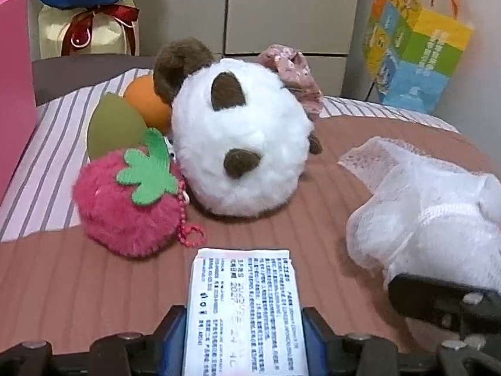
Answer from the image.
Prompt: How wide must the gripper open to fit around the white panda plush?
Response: 7.0 centimeters

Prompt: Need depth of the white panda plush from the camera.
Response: 20.7 centimeters

